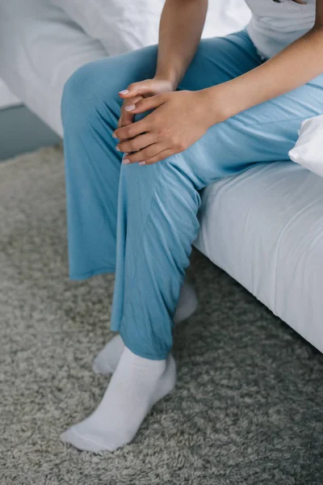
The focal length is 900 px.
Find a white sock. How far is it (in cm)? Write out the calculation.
Position in the image: (123, 403)
Opposite edges: (81, 449), (169, 355)
Size in the image = sqrt((169 - 81)**2 + (449 - 355)**2) = 129 px
Actual size ~ 22.0 cm
Distance from the camera = focal length * actual size / size in the image = 900 * 22.0 / 129 = 153.5 cm
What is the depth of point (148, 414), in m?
1.60
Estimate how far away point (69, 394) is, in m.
1.64
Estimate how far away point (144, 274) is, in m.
1.48
